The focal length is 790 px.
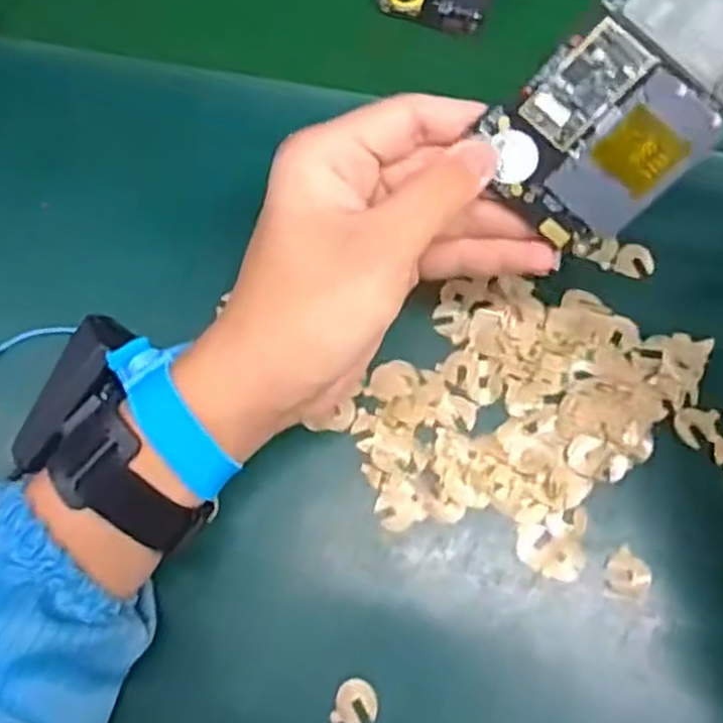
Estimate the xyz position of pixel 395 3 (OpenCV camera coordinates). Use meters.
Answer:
(0.020, -0.211, 0.445)

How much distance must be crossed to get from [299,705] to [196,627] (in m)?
0.05

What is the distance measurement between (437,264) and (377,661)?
16.8 cm

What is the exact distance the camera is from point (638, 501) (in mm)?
365

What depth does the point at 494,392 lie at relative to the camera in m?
0.38

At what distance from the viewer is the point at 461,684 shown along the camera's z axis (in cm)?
35.1

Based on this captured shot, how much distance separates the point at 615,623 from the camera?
35.4 centimetres

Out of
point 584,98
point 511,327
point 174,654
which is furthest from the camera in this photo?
point 511,327

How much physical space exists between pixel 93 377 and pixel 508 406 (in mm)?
186

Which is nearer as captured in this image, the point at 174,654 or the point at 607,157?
the point at 607,157

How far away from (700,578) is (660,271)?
0.14 metres

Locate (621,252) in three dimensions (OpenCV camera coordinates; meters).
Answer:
(0.126, -0.056, 0.394)

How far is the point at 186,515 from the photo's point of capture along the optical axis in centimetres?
31.0

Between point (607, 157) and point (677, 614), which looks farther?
point (677, 614)

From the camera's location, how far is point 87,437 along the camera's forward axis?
0.30 metres

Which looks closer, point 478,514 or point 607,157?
point 607,157

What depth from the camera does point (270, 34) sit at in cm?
60.9

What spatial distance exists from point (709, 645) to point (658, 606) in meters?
0.02

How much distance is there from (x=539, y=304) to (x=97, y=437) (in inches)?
8.40

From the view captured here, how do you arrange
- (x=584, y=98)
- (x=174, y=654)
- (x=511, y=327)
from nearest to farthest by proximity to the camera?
(x=584, y=98) → (x=174, y=654) → (x=511, y=327)

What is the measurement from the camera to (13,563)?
0.941ft

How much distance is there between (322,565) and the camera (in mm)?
361

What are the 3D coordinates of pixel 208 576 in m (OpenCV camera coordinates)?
(-0.069, 0.092, 0.359)
